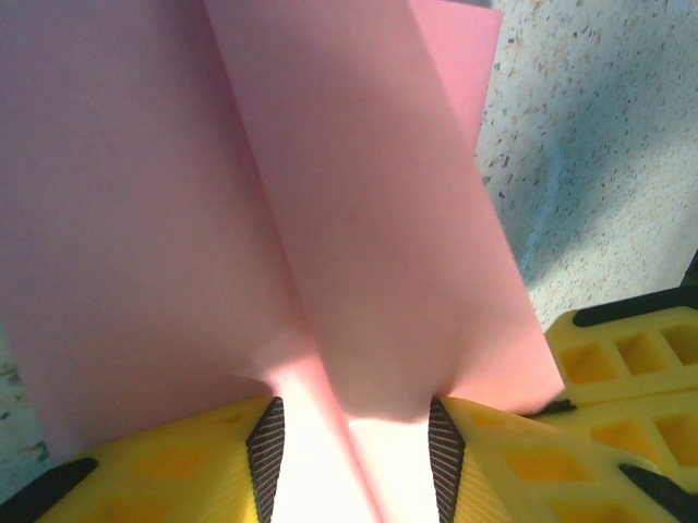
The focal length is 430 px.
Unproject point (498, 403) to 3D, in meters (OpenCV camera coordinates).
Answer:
(0.034, 0.033, 0.097)

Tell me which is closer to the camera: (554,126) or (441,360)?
(441,360)

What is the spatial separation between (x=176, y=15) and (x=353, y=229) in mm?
42

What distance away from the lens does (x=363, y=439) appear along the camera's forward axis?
10.4cm

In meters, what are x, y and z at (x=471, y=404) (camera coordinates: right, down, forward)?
(0.024, 0.028, 0.082)

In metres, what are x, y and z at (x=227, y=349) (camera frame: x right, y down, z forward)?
(-0.022, 0.016, 0.078)

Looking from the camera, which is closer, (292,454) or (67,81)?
(67,81)

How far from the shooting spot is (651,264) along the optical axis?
1.054 feet

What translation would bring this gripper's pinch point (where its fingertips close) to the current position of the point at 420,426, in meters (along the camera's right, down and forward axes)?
(0.016, 0.005, 0.007)

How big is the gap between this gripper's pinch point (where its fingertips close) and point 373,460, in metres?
0.025

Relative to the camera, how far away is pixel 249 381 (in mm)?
85

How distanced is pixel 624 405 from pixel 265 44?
10.1 centimetres

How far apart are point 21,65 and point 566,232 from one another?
178mm

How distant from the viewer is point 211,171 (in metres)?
0.063

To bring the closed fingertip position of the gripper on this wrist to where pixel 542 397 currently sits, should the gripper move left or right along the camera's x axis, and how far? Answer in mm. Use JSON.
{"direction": "right", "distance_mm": 43}

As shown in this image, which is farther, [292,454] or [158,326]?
[292,454]

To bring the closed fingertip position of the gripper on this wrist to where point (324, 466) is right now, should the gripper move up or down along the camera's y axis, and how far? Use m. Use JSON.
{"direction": "down", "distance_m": 0.021}

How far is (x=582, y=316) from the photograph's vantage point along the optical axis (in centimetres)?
11.1

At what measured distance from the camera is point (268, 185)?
0.231 ft

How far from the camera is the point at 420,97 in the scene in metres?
0.072

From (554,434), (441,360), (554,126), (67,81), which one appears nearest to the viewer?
(67,81)

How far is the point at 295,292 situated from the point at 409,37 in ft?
0.163

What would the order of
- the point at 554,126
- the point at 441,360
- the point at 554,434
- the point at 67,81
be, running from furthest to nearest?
the point at 554,126
the point at 441,360
the point at 554,434
the point at 67,81

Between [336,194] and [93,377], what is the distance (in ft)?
0.157

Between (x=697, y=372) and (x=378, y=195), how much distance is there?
3.23 inches

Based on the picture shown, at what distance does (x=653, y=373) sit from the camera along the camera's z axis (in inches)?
3.74

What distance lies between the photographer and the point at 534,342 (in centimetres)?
9.1
